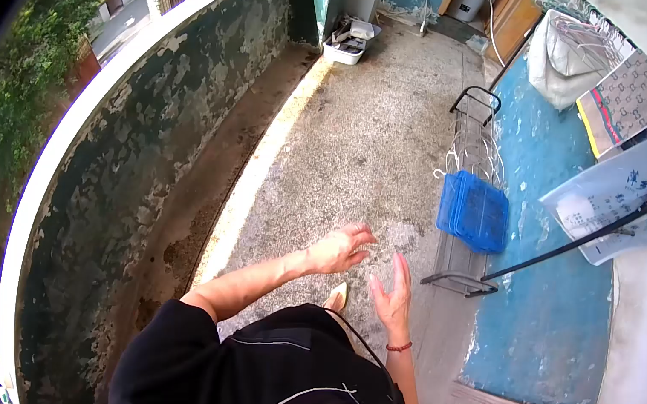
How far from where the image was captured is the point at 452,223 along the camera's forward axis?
4.052 ft

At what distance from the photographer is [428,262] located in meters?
1.429

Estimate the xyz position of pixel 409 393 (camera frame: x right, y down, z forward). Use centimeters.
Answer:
(14.8, 34.9, 36.5)

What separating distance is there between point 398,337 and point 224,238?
1243 millimetres

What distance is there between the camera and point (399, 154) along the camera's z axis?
176.1cm

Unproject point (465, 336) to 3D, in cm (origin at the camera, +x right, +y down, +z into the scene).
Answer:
(83.4, 79.3, 124.4)

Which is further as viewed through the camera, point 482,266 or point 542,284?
point 482,266

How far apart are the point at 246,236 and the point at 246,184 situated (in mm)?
323

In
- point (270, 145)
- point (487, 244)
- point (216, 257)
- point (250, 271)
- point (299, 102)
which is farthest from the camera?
point (299, 102)

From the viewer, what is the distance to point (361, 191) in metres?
1.591

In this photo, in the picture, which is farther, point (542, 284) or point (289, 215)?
point (289, 215)

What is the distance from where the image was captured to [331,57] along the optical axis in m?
2.078

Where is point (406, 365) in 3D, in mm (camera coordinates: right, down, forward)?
(145, 294, 388)

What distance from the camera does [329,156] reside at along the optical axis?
1655 mm

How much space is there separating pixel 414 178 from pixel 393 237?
446mm

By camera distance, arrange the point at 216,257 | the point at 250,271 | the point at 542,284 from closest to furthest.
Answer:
the point at 250,271 → the point at 542,284 → the point at 216,257

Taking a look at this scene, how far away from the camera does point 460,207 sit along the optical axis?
1259 millimetres

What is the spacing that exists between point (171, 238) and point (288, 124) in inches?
41.59

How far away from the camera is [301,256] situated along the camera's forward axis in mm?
419

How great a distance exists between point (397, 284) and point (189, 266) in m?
1.310

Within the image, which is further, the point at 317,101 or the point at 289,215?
the point at 317,101

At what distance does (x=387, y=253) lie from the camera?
145.9 centimetres

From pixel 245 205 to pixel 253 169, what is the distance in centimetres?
24.9
